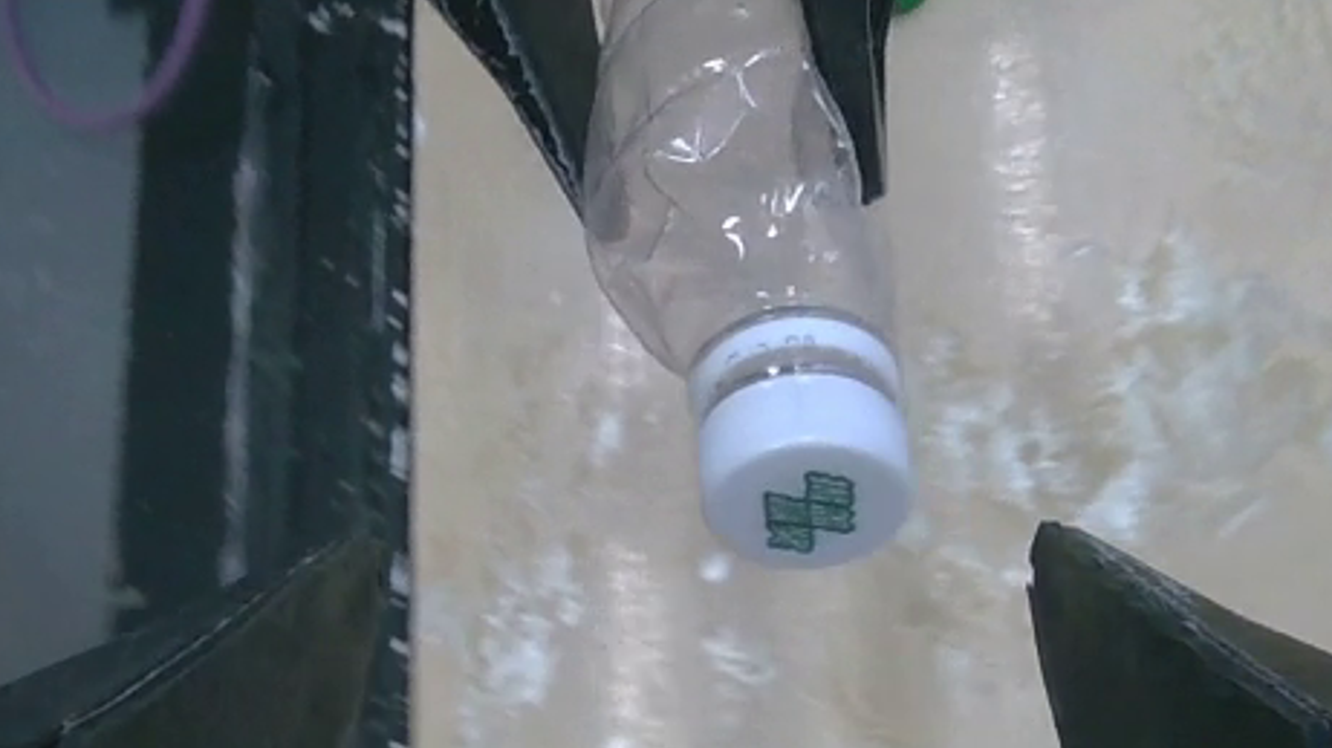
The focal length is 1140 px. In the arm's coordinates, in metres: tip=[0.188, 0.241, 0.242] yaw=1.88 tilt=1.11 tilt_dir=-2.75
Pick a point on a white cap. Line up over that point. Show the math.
White cap: at (807, 460)
Going straight down, the gripper lands at: (712, 562)
Gap right in the picture ≈ 0.015 m
Gap up in the picture ≈ 0.012 m
Picture right, in the arm's axes = (cos(yaw), sin(yaw)) = (cos(1.88), sin(1.88)) = (-0.304, 0.953)
Picture up, in the arm's axes = (-sin(yaw), cos(yaw)) = (-0.953, -0.304)
Move = gap right × picture right + gap up × picture up = 0.015 × (-0.304, 0.953) + 0.012 × (-0.953, -0.304) = (-0.016, 0.011) m
Goal = tip + move = (0.188, 0.241) + (-0.016, 0.011) = (0.172, 0.252) m
Length of the move = √((-0.016)² + 0.011²) = 0.019 m
Lined up before the move (within 0.02 m)? 0.019 < 0.02, so yes
